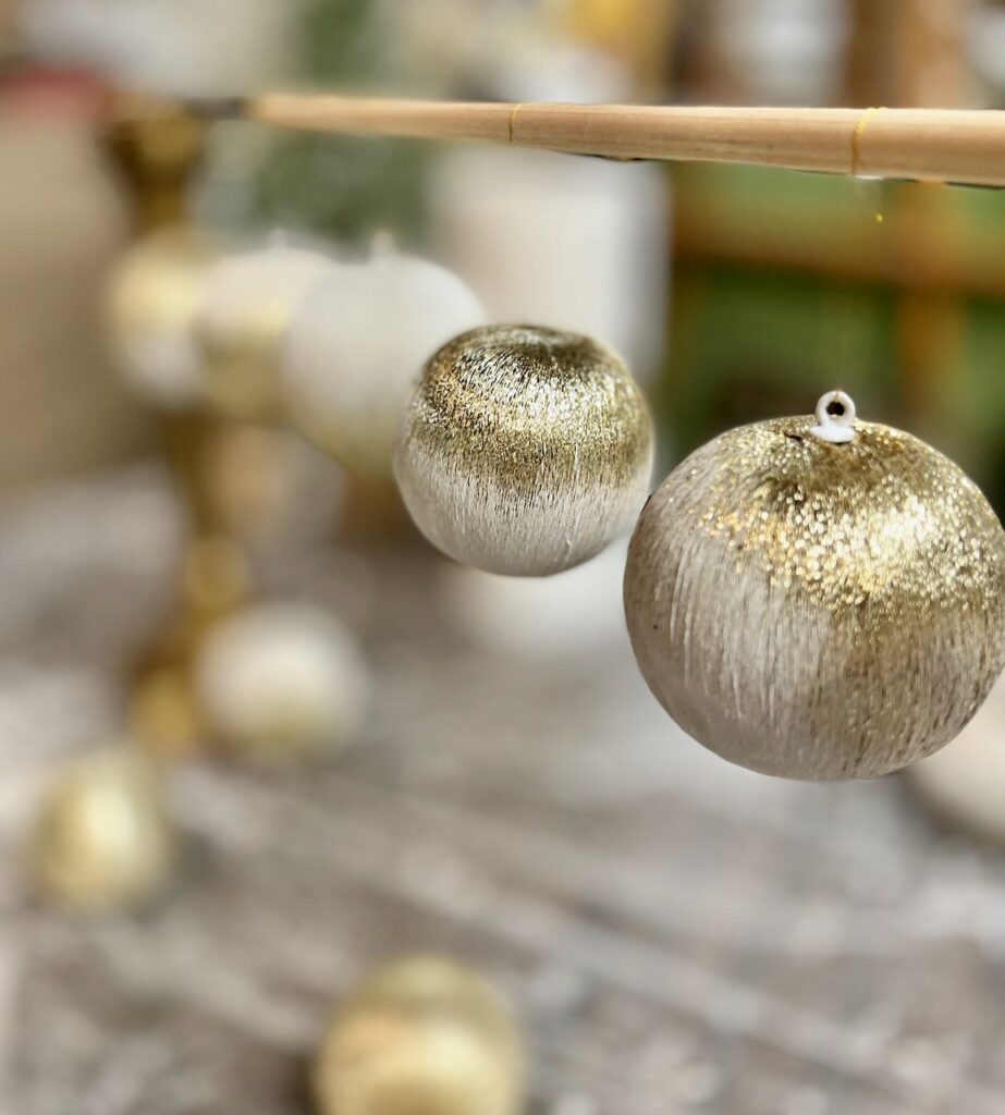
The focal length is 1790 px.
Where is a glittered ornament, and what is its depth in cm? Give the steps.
Pixel: (819, 597)
Edge pixels: (628, 563), (1003, 627)
Span in pixels = √((1003 - 628)² + (627 - 563)²) = 380 px
Real span ≈ 6.9 cm
Depth = focal length × real span / span in pixels = 1790 × 6.9 / 380 = 32.5 cm
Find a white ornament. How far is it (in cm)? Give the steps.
Pixel: (368, 353)
Edge pixels: (315, 442), (421, 259)
Span in pixels = √((421 - 315)² + (442 - 259)²) = 211 px
Real span ≈ 4.9 cm
Depth = focal length × real span / span in pixels = 1790 × 4.9 / 211 = 41.6 cm
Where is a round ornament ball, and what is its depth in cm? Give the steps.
Pixel: (524, 451)
Edge pixels: (402, 495), (645, 404)
Span in pixels = √((645 - 402)² + (495 - 404)²) = 259 px
Real span ≈ 5.2 cm
Depth = focal length × real span / span in pixels = 1790 × 5.2 / 259 = 35.9 cm
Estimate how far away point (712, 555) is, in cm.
32.2
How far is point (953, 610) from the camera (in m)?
0.320
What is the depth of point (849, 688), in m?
0.318
